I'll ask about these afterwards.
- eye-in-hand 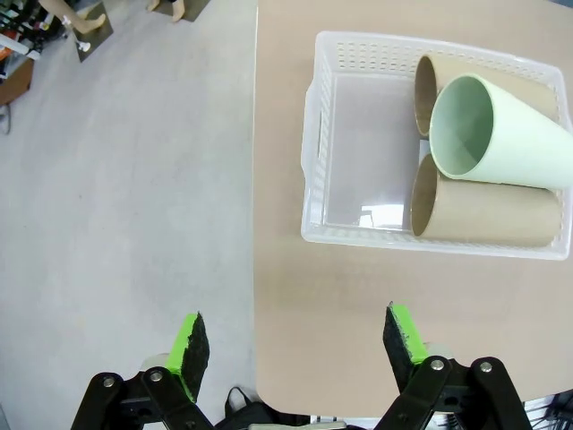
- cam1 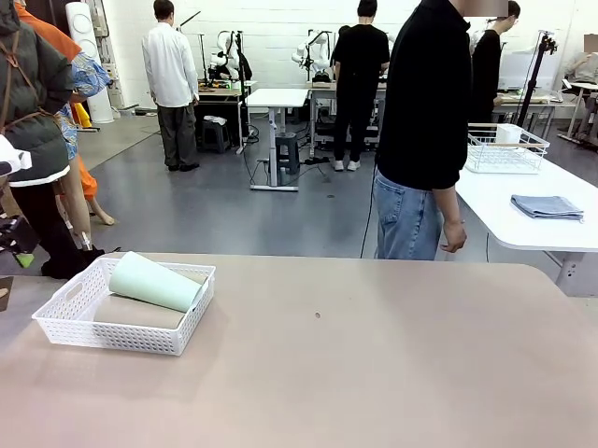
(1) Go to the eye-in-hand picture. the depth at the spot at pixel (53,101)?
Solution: 150.7 cm
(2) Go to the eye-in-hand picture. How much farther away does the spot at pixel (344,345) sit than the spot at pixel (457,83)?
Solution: 14.0 cm
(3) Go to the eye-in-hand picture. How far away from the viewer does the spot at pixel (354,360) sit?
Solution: 36.4 cm
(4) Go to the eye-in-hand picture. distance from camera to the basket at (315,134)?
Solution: 31.8 cm
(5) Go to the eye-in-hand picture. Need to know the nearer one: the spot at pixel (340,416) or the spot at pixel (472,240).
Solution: the spot at pixel (472,240)
